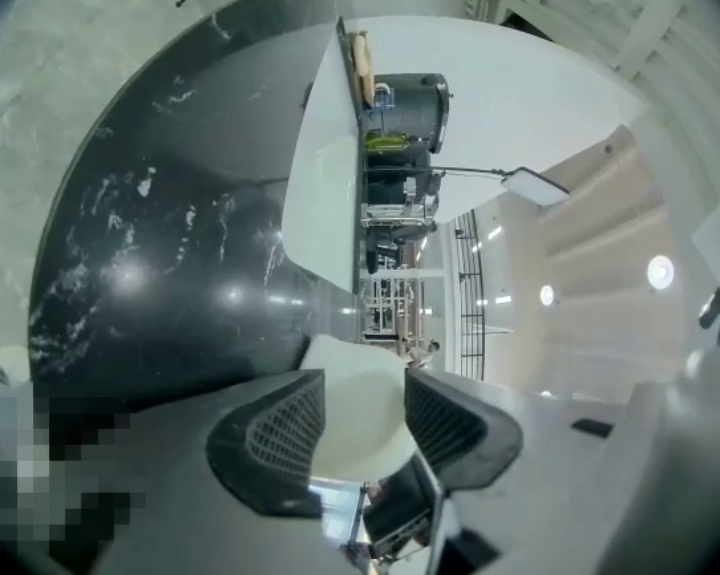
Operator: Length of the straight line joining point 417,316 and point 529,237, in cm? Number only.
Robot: 463.3
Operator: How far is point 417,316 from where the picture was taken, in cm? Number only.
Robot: 655.4
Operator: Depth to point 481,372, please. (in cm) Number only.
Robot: 563.1
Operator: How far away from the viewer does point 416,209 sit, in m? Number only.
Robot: 0.461
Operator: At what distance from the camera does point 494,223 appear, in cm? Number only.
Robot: 605.8
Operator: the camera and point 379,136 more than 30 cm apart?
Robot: yep
